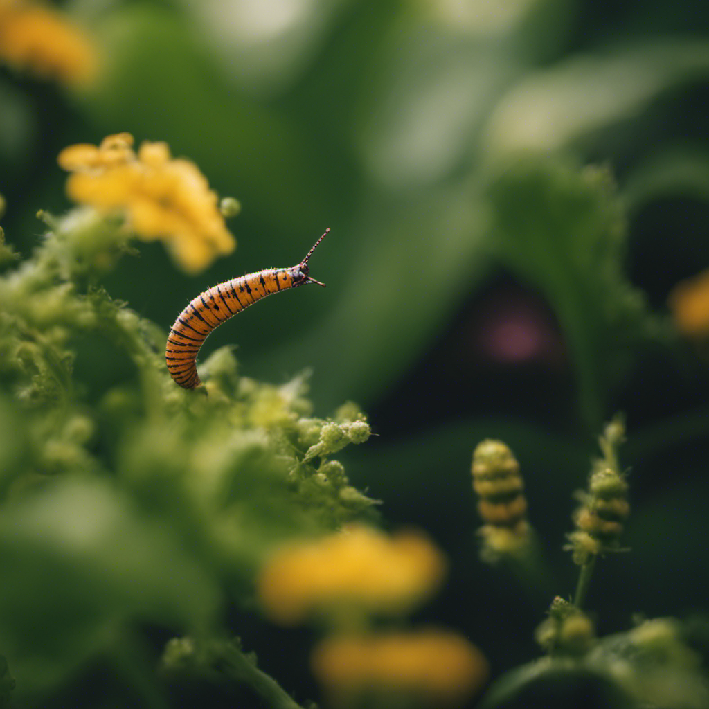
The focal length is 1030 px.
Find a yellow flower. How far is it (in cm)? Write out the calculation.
Location: (349, 574)
Opposite edges: (257, 587), (443, 561)
Size in pixels = sqrt((443 - 257)^2 + (587 - 561)^2) = 188 px
Actual size ≈ 2.8 cm
Distance from the camera = focal length * actual size / size in pixels = 1030 * 2.8 / 188 = 15.3 cm
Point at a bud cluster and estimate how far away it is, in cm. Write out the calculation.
Location: (500, 500)
Opposite edges: (490, 439), (507, 555)
Size in pixels = sqrt((507 - 490)^2 + (555 - 439)^2) = 117 px
Actual size ≈ 1.9 cm
Distance from the camera = focal length * actual size / size in pixels = 1030 * 1.9 / 117 = 16.7 cm
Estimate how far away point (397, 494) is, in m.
0.25
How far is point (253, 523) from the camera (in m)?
0.15
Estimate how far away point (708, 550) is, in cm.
24.4
